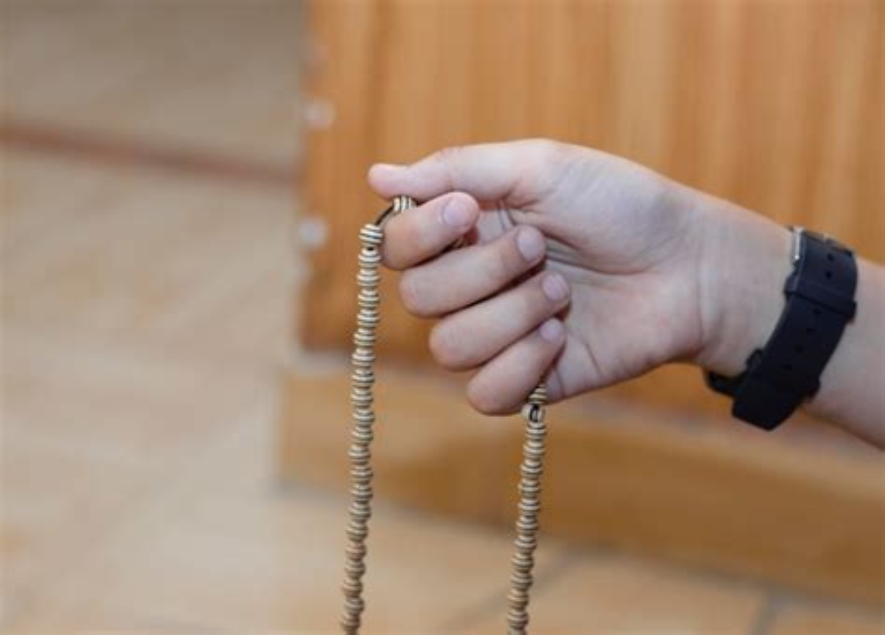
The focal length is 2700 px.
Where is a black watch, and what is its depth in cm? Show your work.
Pixel: (798, 335)
Edge pixels: (753, 424), (841, 245)
Apparent span = sqrt((841 - 753)^2 + (424 - 245)^2) = 199 px
Physical span ≈ 5.6 cm
Depth = focal length * physical span / apparent span = 2700 * 5.6 / 199 = 76.0 cm
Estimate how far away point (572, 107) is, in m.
0.99
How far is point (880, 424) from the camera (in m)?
0.77
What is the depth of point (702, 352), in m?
0.76
